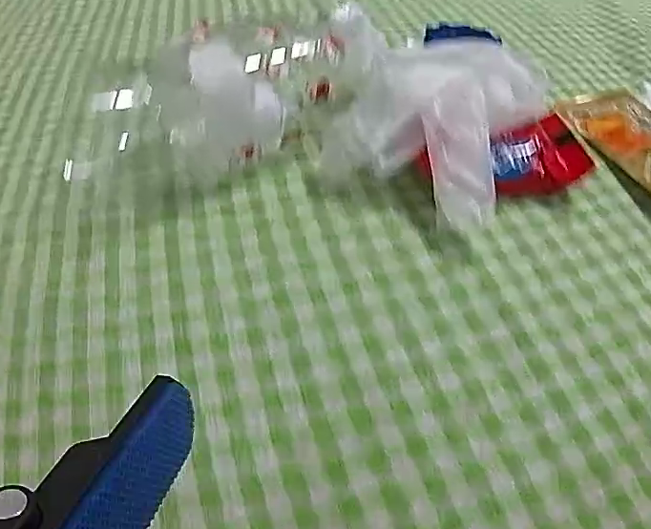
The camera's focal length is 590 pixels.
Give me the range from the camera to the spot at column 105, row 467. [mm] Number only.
85
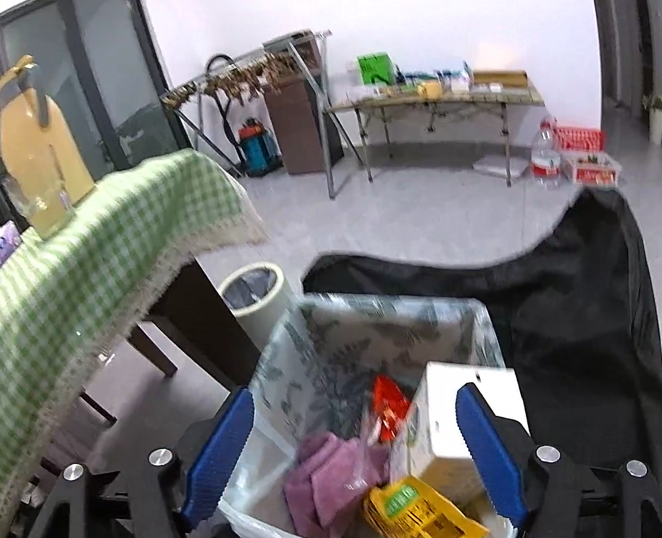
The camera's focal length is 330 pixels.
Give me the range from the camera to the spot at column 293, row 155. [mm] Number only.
2266
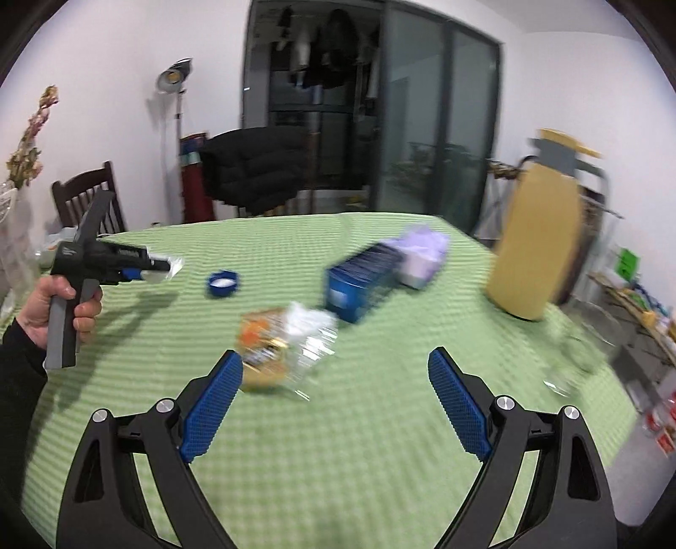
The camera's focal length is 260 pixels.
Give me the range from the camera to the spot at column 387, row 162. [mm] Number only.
1976
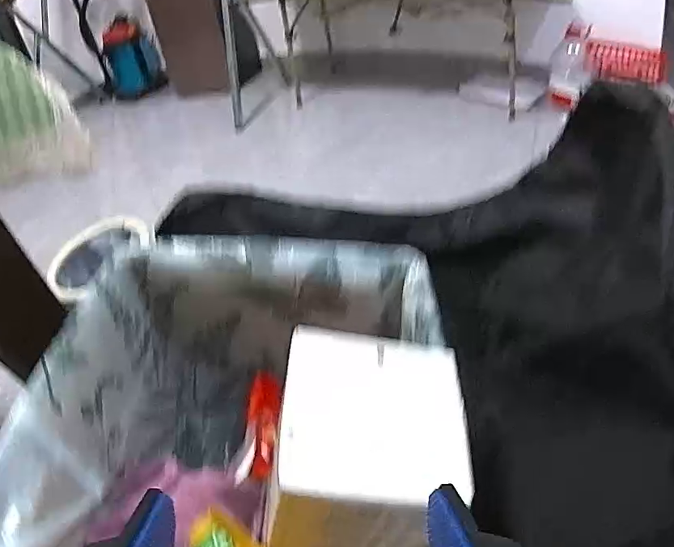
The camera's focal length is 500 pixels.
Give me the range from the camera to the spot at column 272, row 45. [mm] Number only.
2179
